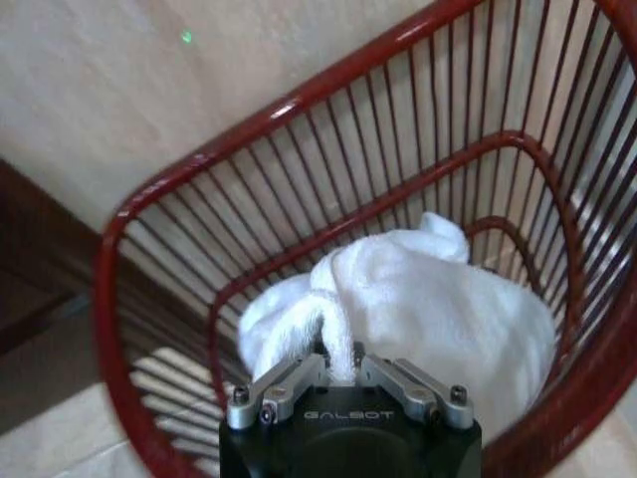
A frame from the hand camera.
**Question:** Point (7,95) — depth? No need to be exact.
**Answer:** 10 inches

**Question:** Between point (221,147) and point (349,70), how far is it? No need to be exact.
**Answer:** 5 inches

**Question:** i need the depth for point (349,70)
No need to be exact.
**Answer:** 11 inches

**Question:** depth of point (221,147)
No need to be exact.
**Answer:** 11 inches

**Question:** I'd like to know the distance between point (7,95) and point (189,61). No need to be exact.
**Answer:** 5 inches

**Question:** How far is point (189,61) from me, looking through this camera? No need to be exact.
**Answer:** 10 inches

